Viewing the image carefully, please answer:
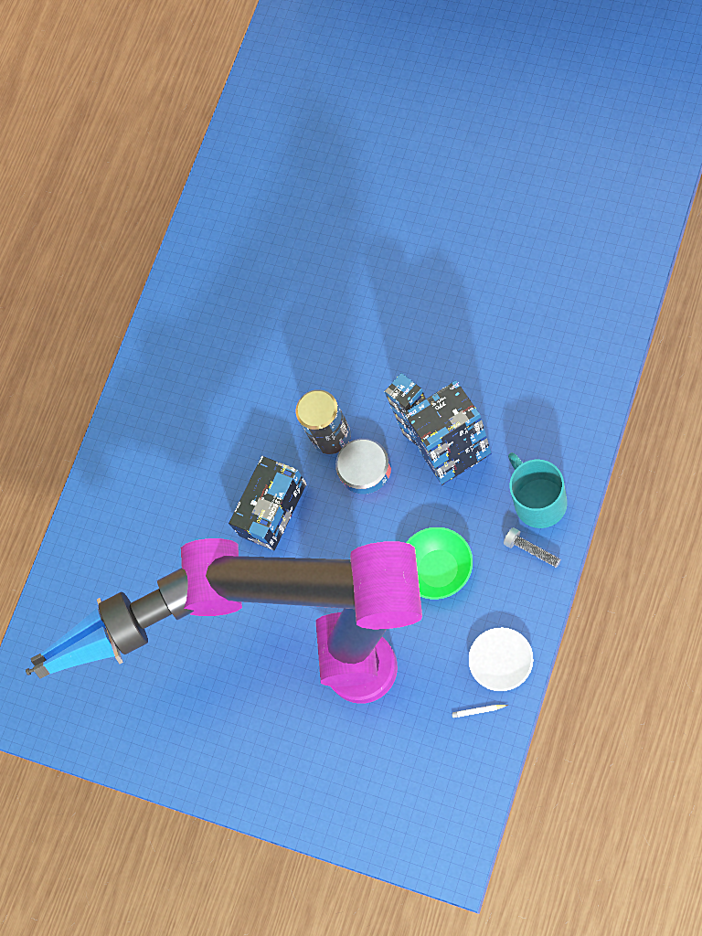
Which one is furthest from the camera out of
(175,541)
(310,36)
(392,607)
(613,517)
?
(613,517)

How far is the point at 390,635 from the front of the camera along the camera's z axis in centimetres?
237.1

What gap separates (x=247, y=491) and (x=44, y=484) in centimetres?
107.1

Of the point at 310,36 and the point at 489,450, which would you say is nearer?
the point at 489,450

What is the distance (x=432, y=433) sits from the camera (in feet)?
7.47

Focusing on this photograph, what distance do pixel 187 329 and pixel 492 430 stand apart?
554mm

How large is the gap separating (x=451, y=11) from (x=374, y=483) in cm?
89.5

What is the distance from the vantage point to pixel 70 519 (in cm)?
253.6

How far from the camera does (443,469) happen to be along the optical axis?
238.2 centimetres

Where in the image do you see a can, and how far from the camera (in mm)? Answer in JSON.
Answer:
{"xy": [363, 465], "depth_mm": 2435}

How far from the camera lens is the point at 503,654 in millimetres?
2326

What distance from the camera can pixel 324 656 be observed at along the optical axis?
2.21 metres

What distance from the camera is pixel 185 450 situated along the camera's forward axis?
8.331 feet

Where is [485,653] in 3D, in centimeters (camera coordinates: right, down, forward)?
(20.3, 27.9, 233.0)

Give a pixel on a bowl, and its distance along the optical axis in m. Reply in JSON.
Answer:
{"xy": [441, 561], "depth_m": 2.391}

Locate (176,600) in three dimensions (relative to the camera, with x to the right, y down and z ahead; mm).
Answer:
(-244, 186, 2164)

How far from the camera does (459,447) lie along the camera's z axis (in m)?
2.34

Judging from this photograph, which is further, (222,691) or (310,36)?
(310,36)

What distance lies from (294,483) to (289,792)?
0.47 metres
